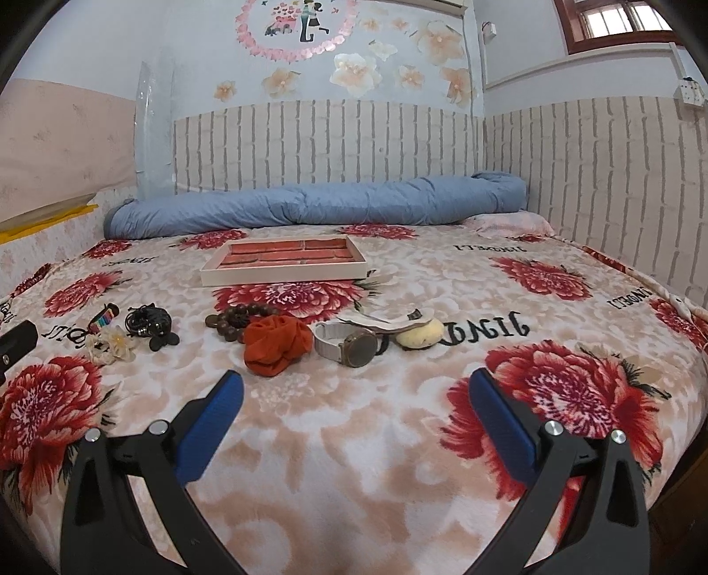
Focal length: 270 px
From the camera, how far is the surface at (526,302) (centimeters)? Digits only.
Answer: 42.3
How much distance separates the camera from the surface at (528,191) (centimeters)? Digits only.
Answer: 107.0
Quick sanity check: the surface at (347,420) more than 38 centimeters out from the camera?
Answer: no
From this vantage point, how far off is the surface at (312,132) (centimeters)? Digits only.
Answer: 125.6
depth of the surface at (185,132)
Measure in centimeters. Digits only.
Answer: 112.3
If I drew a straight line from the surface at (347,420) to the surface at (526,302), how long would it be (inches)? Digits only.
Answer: 15.4
